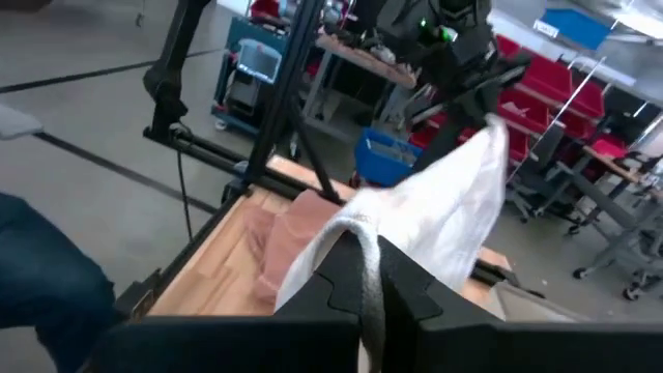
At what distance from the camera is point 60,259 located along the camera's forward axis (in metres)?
0.69

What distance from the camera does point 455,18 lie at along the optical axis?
1.512 feet

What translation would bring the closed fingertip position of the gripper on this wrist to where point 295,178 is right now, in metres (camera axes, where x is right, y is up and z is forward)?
(-0.105, 0.043, 0.772)

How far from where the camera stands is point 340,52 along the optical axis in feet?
8.65

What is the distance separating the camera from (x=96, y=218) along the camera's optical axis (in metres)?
1.58

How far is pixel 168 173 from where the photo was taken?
2064mm

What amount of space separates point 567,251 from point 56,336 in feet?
13.45

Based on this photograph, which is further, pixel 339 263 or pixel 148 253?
pixel 148 253

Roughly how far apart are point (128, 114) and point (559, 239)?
4303mm

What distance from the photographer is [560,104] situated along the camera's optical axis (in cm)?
301.2

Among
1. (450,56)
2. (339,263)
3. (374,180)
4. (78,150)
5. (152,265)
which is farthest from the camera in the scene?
(374,180)

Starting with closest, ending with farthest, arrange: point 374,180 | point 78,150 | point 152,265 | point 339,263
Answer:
1. point 339,263
2. point 152,265
3. point 78,150
4. point 374,180

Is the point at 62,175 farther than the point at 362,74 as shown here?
No

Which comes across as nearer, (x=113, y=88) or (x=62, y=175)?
(x=62, y=175)

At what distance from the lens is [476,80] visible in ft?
1.49

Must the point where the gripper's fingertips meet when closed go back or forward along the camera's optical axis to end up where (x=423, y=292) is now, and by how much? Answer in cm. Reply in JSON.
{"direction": "back", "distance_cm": 4.2}

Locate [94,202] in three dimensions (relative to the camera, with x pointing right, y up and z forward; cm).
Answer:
(-117.4, -7.2, 164.9)

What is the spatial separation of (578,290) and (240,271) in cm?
329.3

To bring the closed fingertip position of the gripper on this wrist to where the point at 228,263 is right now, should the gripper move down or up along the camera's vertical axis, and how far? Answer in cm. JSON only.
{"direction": "down", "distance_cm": 11.4}

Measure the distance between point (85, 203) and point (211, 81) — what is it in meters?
2.28

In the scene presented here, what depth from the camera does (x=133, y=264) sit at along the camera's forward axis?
1450 millimetres

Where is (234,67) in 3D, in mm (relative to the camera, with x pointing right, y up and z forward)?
(-796, 985, 2744)

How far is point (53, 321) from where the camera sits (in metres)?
0.67

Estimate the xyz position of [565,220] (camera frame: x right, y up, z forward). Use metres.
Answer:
(2.862, -0.393, 4.081)

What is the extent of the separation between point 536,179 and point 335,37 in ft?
8.15

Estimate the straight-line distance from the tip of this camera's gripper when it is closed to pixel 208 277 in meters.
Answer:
0.51

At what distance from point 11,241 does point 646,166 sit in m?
4.12
